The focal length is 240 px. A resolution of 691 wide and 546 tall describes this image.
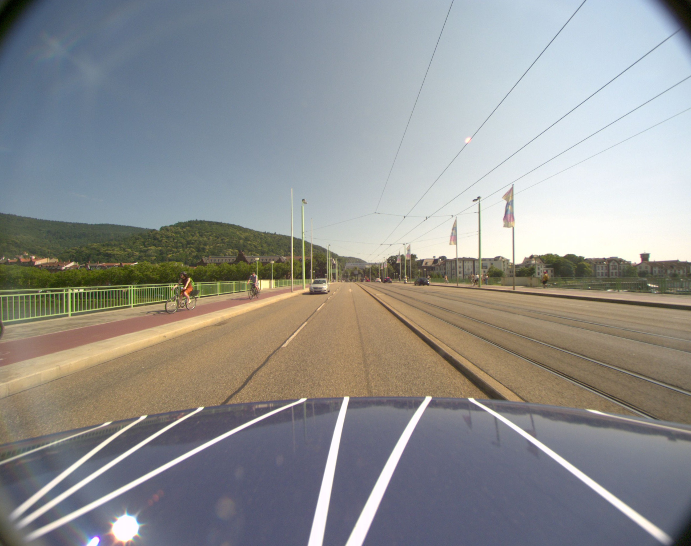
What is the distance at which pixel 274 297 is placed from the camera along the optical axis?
18.1 m

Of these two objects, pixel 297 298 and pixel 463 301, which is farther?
pixel 297 298

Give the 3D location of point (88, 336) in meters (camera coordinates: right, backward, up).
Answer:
(-6.89, -6.46, -1.61)

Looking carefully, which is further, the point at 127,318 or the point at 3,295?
the point at 127,318

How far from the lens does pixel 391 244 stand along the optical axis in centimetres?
2892

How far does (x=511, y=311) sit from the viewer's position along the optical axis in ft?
34.0

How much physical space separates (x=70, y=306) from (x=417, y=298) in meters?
16.2

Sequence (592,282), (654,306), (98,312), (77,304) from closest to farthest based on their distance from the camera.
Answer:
(77,304) < (98,312) < (654,306) < (592,282)

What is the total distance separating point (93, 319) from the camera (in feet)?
29.1

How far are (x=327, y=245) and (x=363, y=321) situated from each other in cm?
5966

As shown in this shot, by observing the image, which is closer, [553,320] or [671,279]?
[553,320]

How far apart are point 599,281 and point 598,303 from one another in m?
7.66

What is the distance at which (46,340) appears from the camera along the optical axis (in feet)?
19.8

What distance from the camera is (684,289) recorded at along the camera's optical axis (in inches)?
575

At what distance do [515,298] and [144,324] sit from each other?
20816 mm

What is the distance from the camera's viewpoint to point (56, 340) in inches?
239

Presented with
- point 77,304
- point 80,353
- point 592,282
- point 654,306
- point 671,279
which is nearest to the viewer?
point 80,353

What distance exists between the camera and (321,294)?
22.4 meters

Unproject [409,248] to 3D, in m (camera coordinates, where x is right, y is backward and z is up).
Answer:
(15.96, -61.37, 6.79)

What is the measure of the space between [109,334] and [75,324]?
2944mm

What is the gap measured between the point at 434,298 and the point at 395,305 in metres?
4.94

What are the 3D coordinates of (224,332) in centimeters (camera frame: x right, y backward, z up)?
(-385, -765, -179)

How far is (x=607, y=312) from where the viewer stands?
422 inches
